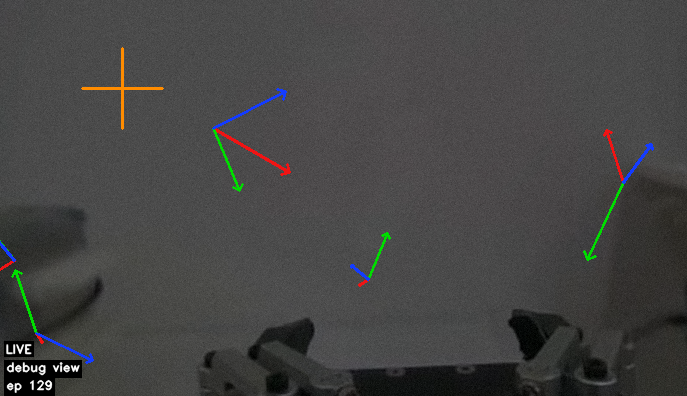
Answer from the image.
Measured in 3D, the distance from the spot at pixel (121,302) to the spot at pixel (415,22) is 21.7 in.
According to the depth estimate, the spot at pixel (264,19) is 23.5 in from the camera.
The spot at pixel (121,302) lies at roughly 28.0 in from the camera.
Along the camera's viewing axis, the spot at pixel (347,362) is 22.7 in out.
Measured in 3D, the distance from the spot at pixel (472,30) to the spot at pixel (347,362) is 16.9 in.
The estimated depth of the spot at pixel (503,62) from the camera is 23.4 in.
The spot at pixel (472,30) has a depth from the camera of 23.2 in.
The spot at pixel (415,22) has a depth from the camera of 23.2 in.
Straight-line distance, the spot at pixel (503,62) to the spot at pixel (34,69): 22.9 in.
